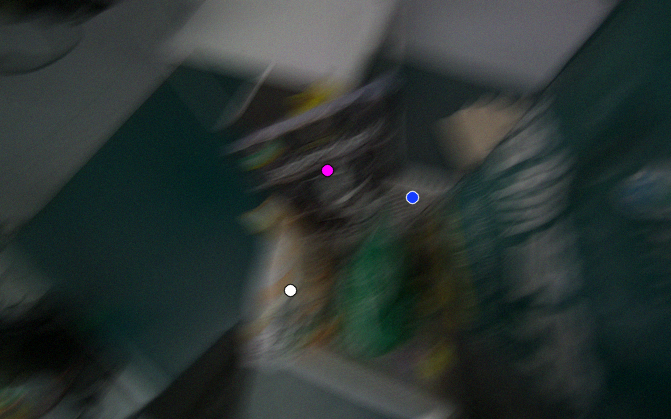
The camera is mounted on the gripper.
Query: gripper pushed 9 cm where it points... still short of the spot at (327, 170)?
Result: Yes
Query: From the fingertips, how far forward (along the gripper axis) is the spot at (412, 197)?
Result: 26.1 cm
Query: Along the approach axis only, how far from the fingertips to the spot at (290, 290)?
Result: 8.6 cm
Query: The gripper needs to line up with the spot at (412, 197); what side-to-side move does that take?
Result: Right: 10.4 cm
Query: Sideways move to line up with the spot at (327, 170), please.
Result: Left: 1.9 cm
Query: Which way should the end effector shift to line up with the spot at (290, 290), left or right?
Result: Left
